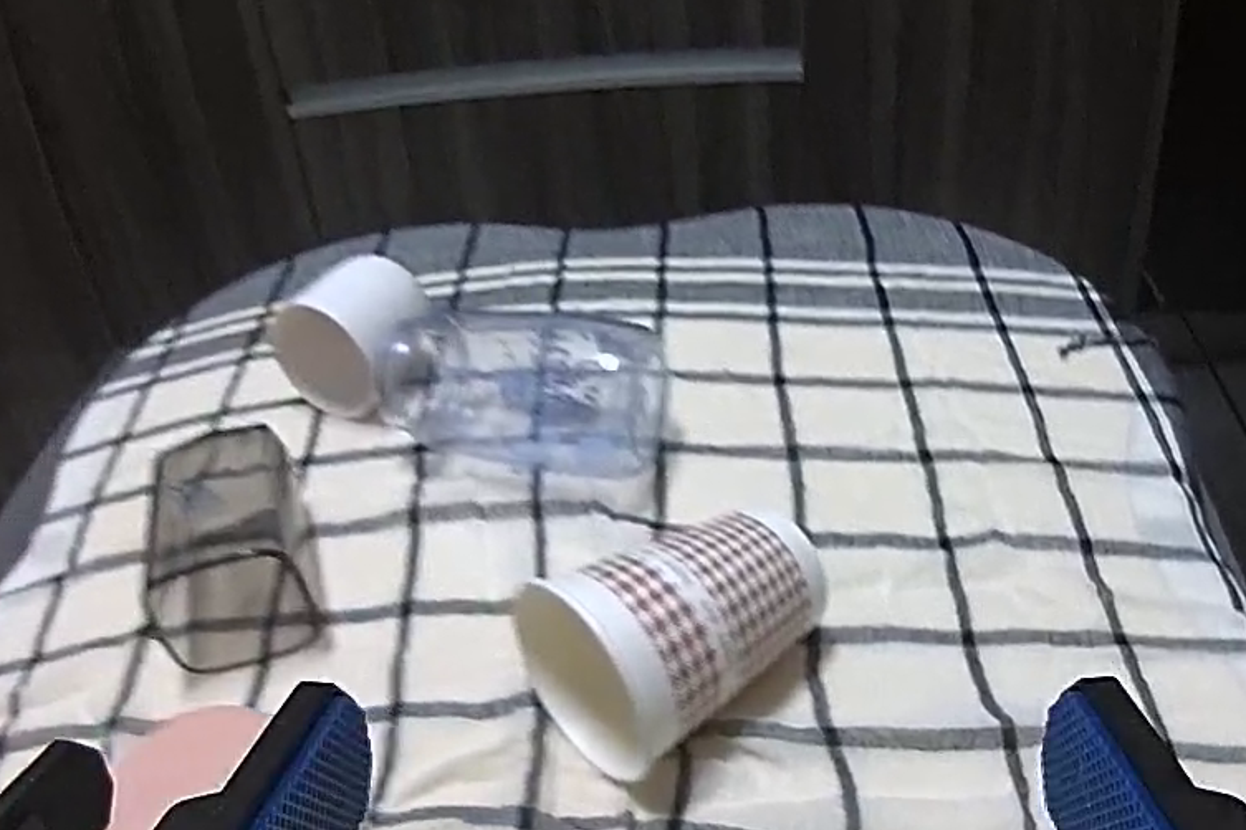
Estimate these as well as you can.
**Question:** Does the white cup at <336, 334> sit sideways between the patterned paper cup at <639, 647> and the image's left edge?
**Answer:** Yes

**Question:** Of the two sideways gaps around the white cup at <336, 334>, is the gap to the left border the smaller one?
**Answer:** Yes

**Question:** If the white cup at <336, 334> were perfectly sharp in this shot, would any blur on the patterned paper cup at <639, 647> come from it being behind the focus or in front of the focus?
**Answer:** In front of the focus

